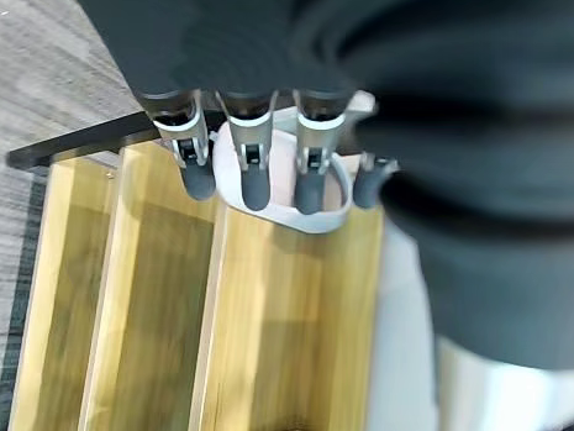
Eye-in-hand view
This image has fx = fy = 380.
the spot at pixel (51, 26) depth: 64.1 cm
the spot at pixel (499, 280) distance to camera: 6.1 cm
the spot at pixel (153, 345) camera range: 46.8 cm
the spot at pixel (167, 133) distance from viewpoint: 13.5 cm
farther from lens, the spot at pixel (375, 290) or the spot at pixel (520, 326): the spot at pixel (375, 290)
lens-to-spot at pixel (343, 248) distance: 49.9 cm
the spot at pixel (499, 280)–the spot at pixel (343, 248) distance: 44.1 cm
